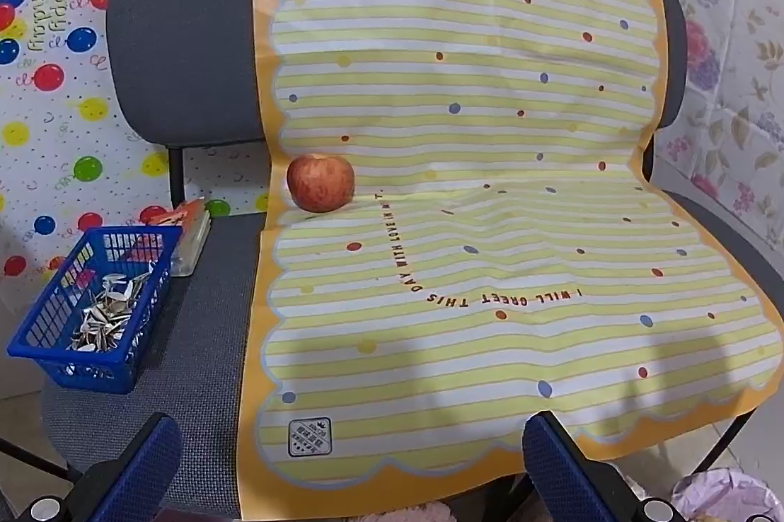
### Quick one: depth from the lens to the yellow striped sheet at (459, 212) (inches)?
19.5 inches

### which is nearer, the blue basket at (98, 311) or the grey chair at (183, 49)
the blue basket

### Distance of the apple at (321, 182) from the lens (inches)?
18.6 inches

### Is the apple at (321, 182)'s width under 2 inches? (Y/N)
N

